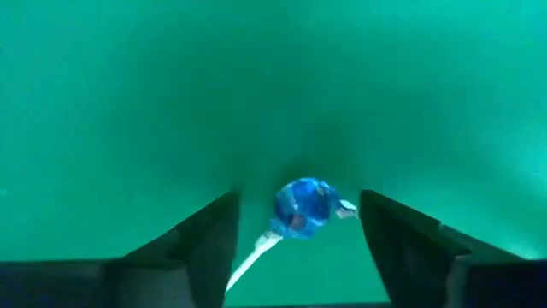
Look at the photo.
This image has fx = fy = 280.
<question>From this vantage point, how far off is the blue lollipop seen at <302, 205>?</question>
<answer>~10.1 centimetres</answer>
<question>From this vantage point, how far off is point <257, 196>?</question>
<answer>~11.5 centimetres</answer>
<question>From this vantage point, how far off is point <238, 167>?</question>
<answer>~10.7 centimetres</answer>
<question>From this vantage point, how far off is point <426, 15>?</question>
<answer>~7.8 centimetres</answer>
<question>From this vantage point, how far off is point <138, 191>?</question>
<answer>~11.1 centimetres</answer>
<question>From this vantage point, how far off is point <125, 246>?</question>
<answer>~13.0 centimetres</answer>
